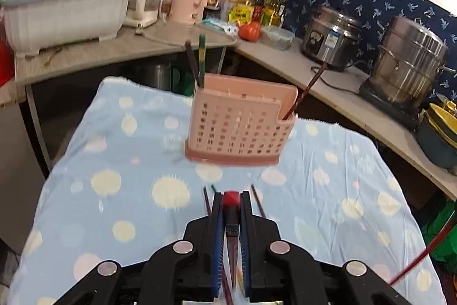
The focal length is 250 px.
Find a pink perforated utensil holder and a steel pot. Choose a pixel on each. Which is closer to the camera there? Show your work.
Pink perforated utensil holder: at (239, 125), depth ≈ 40.9 cm
Steel pot: at (412, 63), depth ≈ 67.9 cm
Depths: 40.9 < 67.9
Closer to the camera: pink perforated utensil holder
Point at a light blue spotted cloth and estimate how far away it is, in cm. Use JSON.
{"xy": [331, 196], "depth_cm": 44.6}
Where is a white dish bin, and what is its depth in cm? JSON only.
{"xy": [62, 10], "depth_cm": 47.6}
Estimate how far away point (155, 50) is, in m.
0.676
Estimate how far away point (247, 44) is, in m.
1.007
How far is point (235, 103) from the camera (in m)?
0.380
